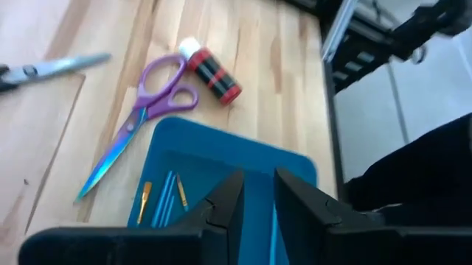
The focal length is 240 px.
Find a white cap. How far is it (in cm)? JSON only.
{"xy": [189, 47], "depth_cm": 31.1}
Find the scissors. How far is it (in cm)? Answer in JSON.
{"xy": [155, 105], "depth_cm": 28.1}
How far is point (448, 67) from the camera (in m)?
2.137
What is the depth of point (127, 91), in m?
0.283
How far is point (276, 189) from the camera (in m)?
0.099
